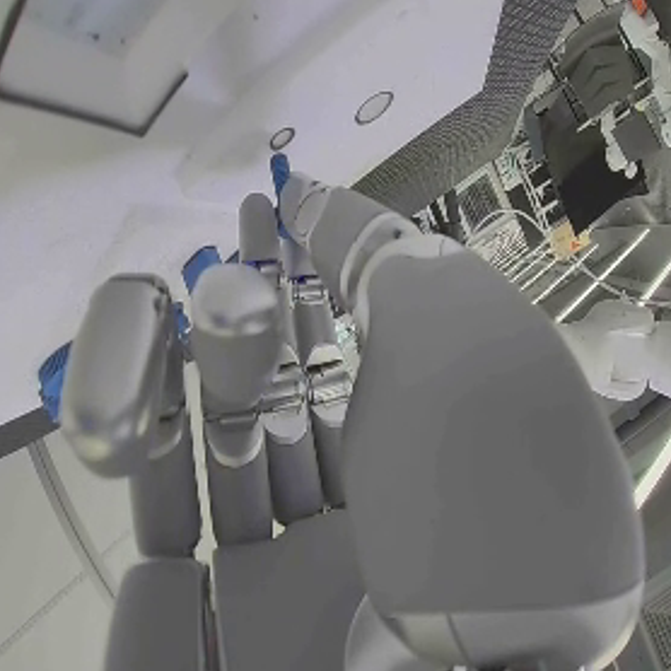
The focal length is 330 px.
Q: Estimate the distance that separates the spot at pixel column 102, row 146 and the spot at pixel column 218, row 155. In millimeters, please. Digits only.
A: 49
Q: Estimate the distance that separates the spot at pixel column 496, row 6 and the spot at pixel column 266, row 114. In millimeters, please. Digits only.
A: 126
Q: Estimate the distance that separates the spot at pixel column 628, row 334 and the spot at pixel column 664, row 331. In millimeters, please. Digits only.
A: 62
Q: What's the depth of the spot at pixel column 266, row 114 in this frame? In millimeters, please. Digits only.
A: 113
